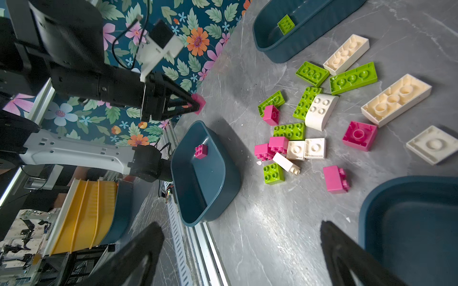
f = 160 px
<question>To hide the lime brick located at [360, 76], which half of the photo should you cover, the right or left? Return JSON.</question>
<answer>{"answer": "right"}</answer>
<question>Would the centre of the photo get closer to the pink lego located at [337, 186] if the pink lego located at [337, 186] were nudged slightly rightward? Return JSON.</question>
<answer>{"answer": "no"}</answer>
